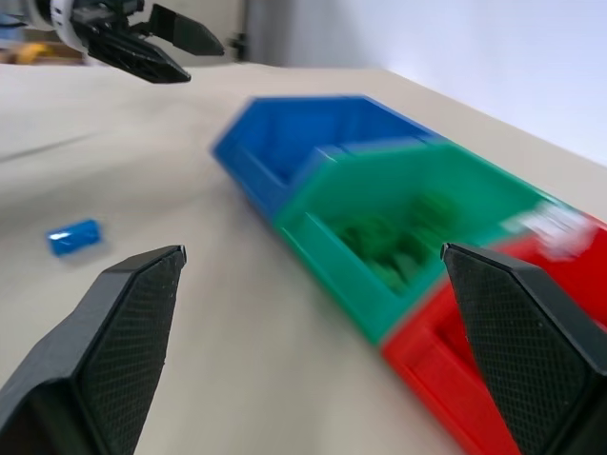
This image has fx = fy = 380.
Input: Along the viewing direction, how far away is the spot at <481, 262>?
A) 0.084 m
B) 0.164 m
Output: A) 0.084 m
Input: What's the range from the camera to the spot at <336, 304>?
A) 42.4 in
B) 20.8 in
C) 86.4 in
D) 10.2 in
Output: D) 10.2 in
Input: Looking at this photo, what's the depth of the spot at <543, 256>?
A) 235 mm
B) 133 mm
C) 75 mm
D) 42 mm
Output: A) 235 mm
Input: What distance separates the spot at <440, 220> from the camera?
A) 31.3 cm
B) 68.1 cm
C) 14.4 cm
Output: A) 31.3 cm
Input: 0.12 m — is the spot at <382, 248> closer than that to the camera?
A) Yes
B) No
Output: B) No
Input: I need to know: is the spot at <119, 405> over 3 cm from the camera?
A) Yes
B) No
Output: A) Yes
